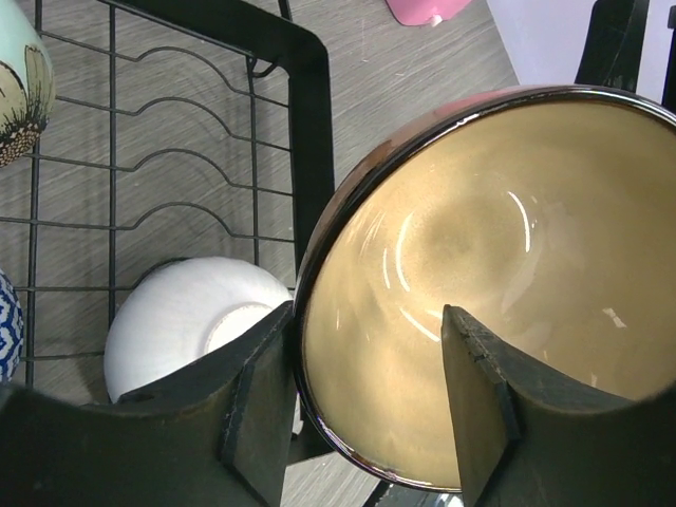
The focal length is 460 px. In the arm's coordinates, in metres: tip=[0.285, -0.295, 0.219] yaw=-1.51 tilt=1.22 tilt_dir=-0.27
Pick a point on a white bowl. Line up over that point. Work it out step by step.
White bowl: pixel (194, 305)
Going straight down, the gripper lands at: (370, 311)
Offset right in the image ≈ -0.013 m
Offset up in the image ≈ 0.012 m
Image right, in the arm's axes = (cos(yaw), sin(yaw)) = (cos(-1.51), sin(-1.51)) = (0.061, -0.998)
Image up, in the arm's axes = (-sin(yaw), cos(yaw)) = (0.998, 0.061)
Move = offset right · image right + offset up · image up = -0.013 · (0.061, -0.998) + 0.012 · (0.998, 0.061) = (0.011, 0.014) m
Target = tip + move = (0.285, -0.295) + (0.011, 0.014) = (0.296, -0.281) m
Distance to move = √(0.011² + 0.014²) = 0.018 m
Lined up before moving (within 0.02 m)? 0.018 < 0.02, so yes
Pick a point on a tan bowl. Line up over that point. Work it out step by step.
Tan bowl: pixel (533, 211)
Going straight down, the gripper lands at: (370, 311)
Offset right in the image ≈ 0.038 m
Offset up in the image ≈ 0.033 m
Image right, in the arm's axes = (cos(yaw), sin(yaw)) = (cos(-1.51), sin(-1.51)) = (0.061, -0.998)
Image up, in the arm's axes = (-sin(yaw), cos(yaw)) = (0.998, 0.061)
Move = offset right · image right + offset up · image up = 0.038 · (0.061, -0.998) + 0.033 · (0.998, 0.061) = (0.035, -0.036) m
Target = tip + move = (0.285, -0.295) + (0.035, -0.036) = (0.320, -0.331) m
Distance to move = √(0.035² + (-0.036)²) = 0.050 m
Lined up before moving (within 0.02 m)? 0.050 ≥ 0.02, so no
